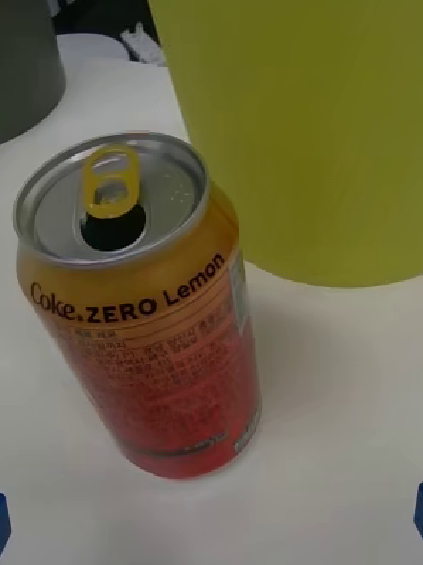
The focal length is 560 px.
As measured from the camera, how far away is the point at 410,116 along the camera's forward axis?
0.206 m

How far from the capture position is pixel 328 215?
0.248m

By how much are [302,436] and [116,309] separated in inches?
4.73

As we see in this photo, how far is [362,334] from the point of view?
258 millimetres

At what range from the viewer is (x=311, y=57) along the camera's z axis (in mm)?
195

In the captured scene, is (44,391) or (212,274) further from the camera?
(44,391)

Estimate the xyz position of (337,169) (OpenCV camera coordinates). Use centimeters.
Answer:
(5.0, -4.5, 22.8)

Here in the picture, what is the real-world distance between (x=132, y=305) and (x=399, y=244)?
0.524ft

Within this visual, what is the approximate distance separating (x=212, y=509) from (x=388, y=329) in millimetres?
116

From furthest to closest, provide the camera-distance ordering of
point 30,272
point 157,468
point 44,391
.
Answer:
point 44,391
point 157,468
point 30,272

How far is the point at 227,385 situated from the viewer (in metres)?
0.185

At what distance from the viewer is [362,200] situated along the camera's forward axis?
23.8 centimetres

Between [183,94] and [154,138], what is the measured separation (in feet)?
0.332

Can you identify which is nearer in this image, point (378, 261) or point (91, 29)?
point (378, 261)

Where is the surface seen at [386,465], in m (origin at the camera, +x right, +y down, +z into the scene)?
(0.069, 0.072, 0.212)

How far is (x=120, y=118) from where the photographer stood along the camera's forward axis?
1.398 feet

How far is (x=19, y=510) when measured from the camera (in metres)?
0.222

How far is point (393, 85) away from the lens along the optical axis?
19.7 cm

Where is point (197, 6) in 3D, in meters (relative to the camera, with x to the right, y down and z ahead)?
(-0.005, -0.096, 0.204)

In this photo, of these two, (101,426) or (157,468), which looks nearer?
(157,468)

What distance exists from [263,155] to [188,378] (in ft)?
0.364

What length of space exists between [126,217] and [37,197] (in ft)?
0.096

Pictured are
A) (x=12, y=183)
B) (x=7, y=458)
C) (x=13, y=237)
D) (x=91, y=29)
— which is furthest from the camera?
(x=91, y=29)
